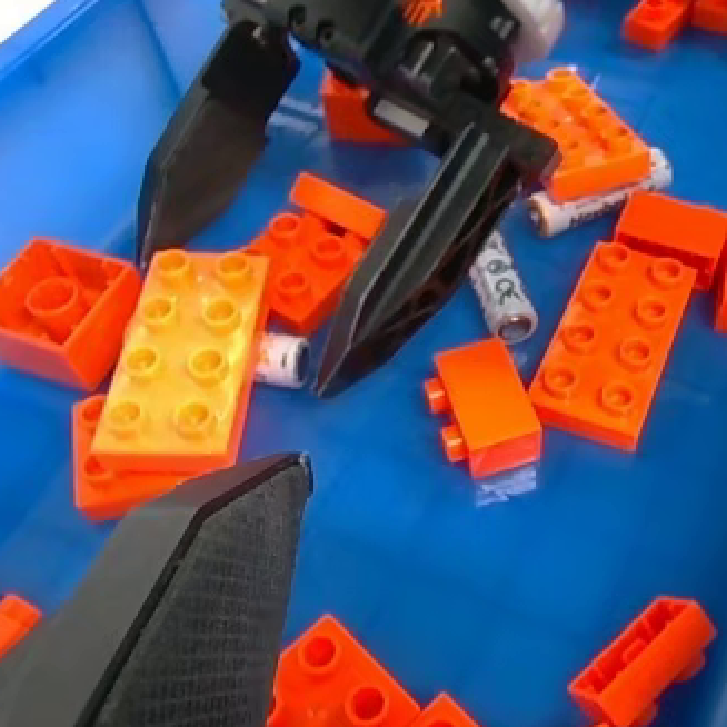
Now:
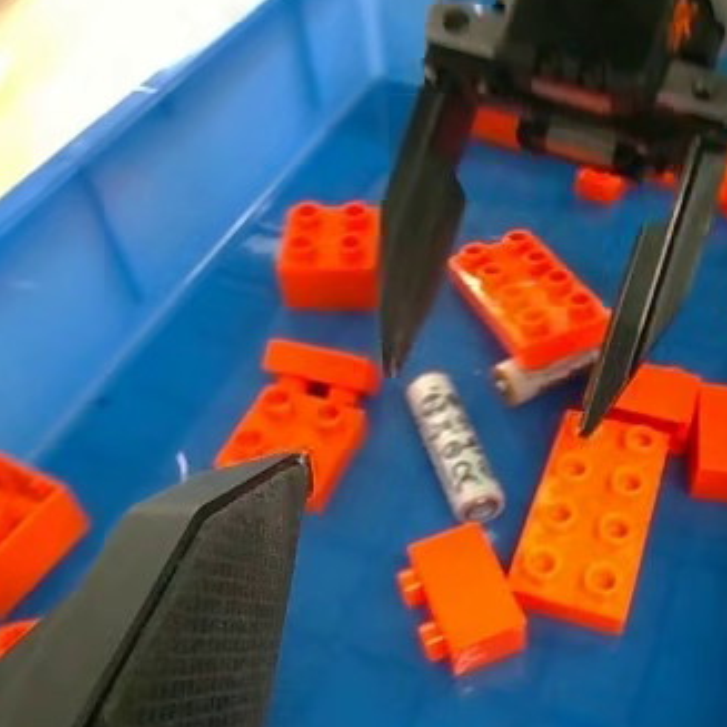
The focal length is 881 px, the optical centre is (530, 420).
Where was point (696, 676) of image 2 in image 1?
[704, 491]
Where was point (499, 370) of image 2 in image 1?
[533, 200]
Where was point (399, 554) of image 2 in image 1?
[428, 362]
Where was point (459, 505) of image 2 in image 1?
[496, 319]
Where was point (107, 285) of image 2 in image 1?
[156, 101]
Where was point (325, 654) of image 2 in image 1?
[353, 452]
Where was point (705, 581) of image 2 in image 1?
[721, 407]
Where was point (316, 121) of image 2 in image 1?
out of view
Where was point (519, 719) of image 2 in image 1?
[531, 518]
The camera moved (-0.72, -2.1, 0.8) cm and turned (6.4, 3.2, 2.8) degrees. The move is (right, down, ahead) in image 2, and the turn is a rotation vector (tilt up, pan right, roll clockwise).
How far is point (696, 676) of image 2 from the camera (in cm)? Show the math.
Match in image 1: (704, 491)
Lens distortion: small
With the camera's turn undone = (704, 491) rotated by (-6.4, -3.2, -2.8) degrees = (661, 583)
Parallax in y = 583 - 676 = -93 px
Pixels from centre = 583 - 420 = 163 px
Depth = (focal length · move down - pixels from centre · move ahead) / parallax = (881 · (-2.1) - 163 · 0.8) / (-93) = (-1850.1 - 130.4) / (-93) = -1980.5 / (-93) = 21.3 cm
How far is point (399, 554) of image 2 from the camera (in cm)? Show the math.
Match in image 1: (428, 362)
Lens distortion: small
With the camera's turn undone = (428, 362) rotated by (-6.4, -3.2, -2.8) degrees = (378, 467)
Parallax in y = 467 - 554 = -87 px
Pixels from centre = 467 - 420 = 47 px
Depth = (focal length · move down - pixels from centre · move ahead) / parallax = (881 · (-2.1) - 47 · 0.8) / (-87) = (-1850.1 - 37.6) / (-87) = -1887.7 / (-87) = 21.7 cm
